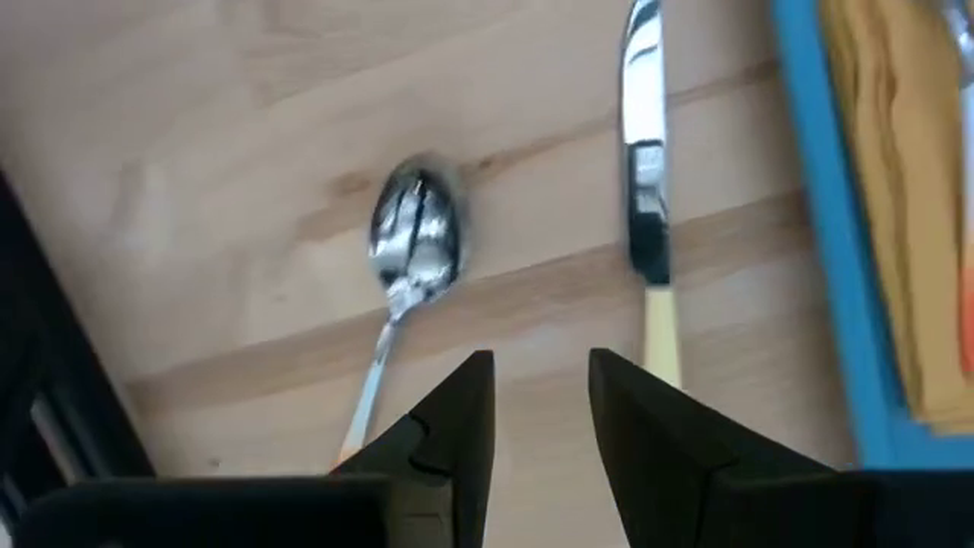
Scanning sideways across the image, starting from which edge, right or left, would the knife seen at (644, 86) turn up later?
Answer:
left
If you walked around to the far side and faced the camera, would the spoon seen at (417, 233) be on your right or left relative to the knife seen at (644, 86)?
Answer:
right
